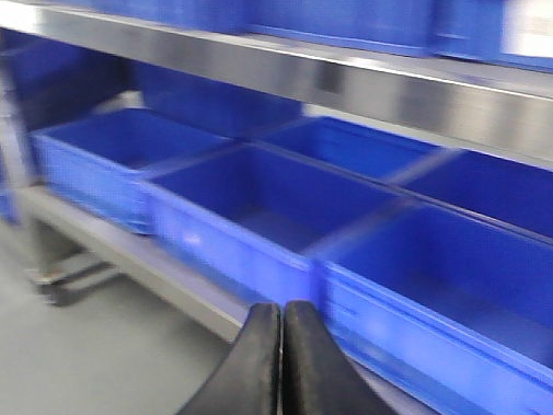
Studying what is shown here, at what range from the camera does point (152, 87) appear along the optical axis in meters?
1.596

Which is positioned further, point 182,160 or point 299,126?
point 299,126

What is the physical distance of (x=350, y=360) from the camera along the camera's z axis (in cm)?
88.4

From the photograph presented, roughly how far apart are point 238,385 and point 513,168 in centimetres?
126.9

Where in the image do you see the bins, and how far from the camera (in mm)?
[260,208], 1381 mm

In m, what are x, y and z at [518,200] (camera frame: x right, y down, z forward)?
(0.551, -0.015, 1.237)

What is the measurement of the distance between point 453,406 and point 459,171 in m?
0.655

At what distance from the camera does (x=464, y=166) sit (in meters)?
1.284

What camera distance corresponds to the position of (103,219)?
133.7cm

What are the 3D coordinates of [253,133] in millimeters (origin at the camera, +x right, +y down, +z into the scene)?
(-61, -197, 1425)

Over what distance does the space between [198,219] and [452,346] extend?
51.9 cm

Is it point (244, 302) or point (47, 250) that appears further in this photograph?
point (47, 250)

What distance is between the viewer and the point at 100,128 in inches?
61.54

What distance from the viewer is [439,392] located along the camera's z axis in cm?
78.0

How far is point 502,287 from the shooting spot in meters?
1.006

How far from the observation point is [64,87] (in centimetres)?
155.8

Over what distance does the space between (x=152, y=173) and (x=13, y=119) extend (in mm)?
524

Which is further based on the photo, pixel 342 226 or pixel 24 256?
pixel 24 256
